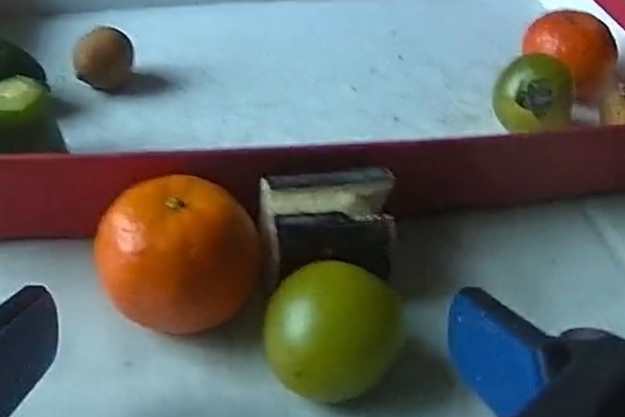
Prompt: If you guide a person sharing the camera's view toward the small brown fruit at pixel x=103, y=57 by clock directions, with 12 straight ahead, is it closer to 9 o'clock or 3 o'clock?
Response: 9 o'clock.

Prompt: If a crop mistakenly cut the small brown fruit at pixel x=103, y=57 out of the photo, which half was kept, right or left?
Response: Right.

Prompt: If the only one of the small brown fruit at pixel x=103, y=57 and the green fruit at pixel x=332, y=334 left unmoved is the one nearest the lens, is the small brown fruit at pixel x=103, y=57 left unmoved?
Response: No.

Prompt: Suppose the image is a map with north at the top. Is the small brown fruit at pixel x=103, y=57 north of the green fruit at pixel x=332, y=334?
Response: Yes.

